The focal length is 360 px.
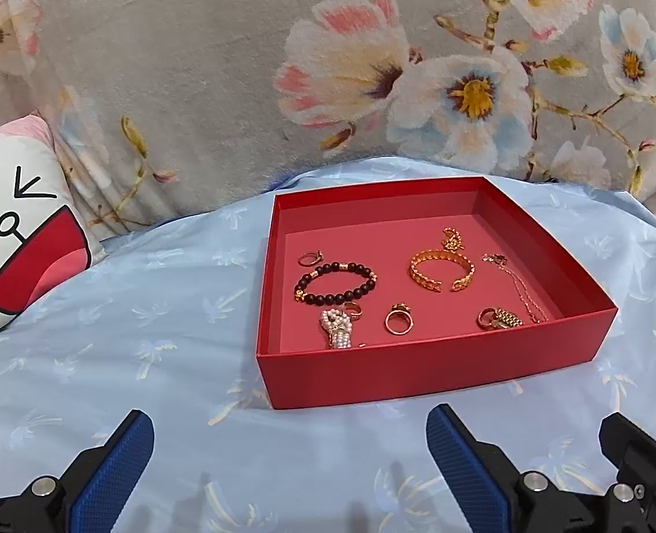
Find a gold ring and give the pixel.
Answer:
(398, 320)

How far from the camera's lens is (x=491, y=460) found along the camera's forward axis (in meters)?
0.071

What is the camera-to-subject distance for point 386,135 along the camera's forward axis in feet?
1.514

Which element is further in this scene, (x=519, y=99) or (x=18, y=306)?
(x=519, y=99)

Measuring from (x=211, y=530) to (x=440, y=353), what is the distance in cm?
15.0

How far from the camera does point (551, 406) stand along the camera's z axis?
17.8cm

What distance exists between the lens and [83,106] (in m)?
0.412

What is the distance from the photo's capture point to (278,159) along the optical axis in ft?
1.592

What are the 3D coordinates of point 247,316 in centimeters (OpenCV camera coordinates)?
(-6.9, 4.2, 29.8)

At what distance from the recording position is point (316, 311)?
0.281 meters

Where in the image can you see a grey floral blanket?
(345, 65)

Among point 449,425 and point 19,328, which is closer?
point 449,425

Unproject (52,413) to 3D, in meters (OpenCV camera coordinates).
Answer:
(-0.206, 0.107, 0.191)

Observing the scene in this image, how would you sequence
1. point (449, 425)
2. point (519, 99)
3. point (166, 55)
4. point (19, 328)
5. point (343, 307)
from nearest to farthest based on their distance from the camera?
point (449, 425) → point (343, 307) → point (19, 328) → point (166, 55) → point (519, 99)

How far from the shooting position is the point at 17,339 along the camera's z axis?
0.941 ft

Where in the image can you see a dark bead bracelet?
(336,283)

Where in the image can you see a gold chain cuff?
(441, 271)

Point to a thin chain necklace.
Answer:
[520, 286]

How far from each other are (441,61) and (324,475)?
464mm

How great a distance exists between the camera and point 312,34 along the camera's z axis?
0.374 m

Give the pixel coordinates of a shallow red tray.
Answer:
(432, 372)

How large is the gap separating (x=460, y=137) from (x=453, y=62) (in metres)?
0.107

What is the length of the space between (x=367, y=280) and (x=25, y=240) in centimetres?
42.4
